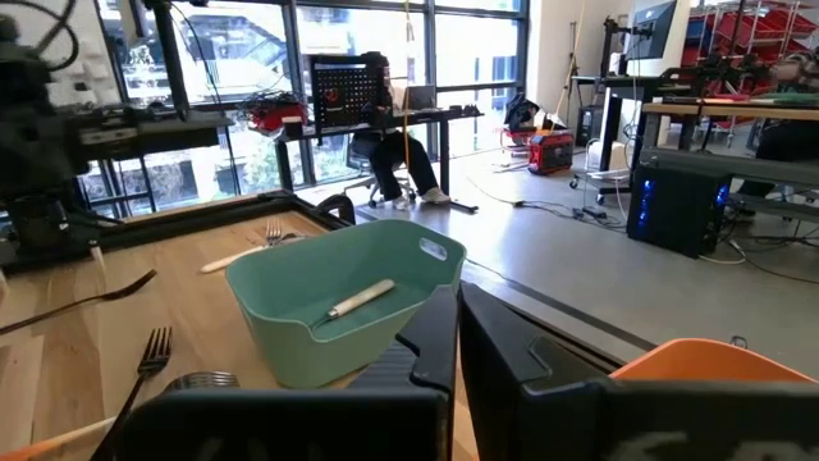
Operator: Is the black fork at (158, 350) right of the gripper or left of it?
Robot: left
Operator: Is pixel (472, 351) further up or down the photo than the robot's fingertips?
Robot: down
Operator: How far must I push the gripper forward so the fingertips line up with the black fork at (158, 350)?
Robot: about 23.6 centimeters
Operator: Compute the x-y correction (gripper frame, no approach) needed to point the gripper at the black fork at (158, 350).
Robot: 26.1 centimeters to the left; 19.1 centimeters down
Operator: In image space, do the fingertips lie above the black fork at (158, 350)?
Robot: yes
